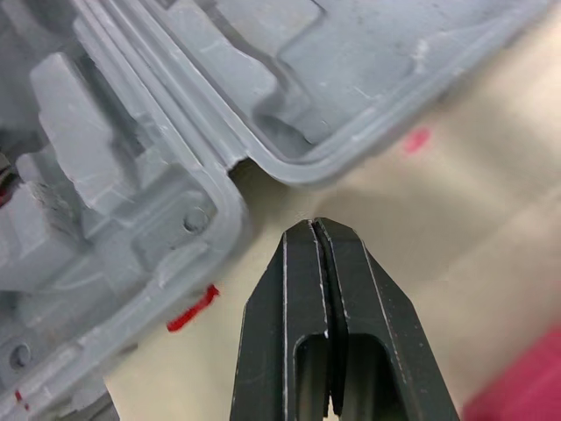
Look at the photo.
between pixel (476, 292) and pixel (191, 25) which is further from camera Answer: pixel (191, 25)
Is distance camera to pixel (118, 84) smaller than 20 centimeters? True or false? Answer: true
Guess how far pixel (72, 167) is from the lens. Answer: 11 centimeters
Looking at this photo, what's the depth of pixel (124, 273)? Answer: 11 centimeters
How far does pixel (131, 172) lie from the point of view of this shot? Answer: 11 centimeters
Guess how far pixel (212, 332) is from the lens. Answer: 10 centimeters
